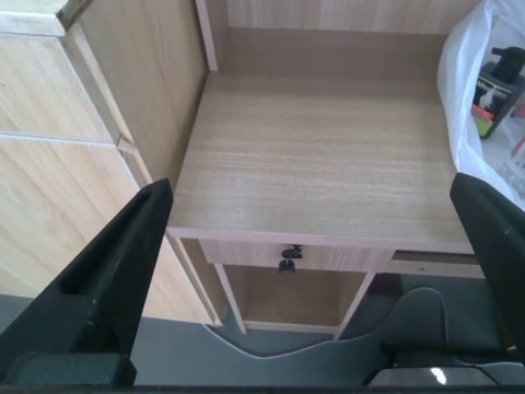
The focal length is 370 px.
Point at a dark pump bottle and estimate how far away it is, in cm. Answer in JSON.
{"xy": [501, 83], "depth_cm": 49.7}
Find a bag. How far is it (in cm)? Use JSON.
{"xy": [503, 23], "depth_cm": 54.1}
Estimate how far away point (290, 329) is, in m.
1.078
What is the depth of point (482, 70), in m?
0.508
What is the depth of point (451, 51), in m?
0.541
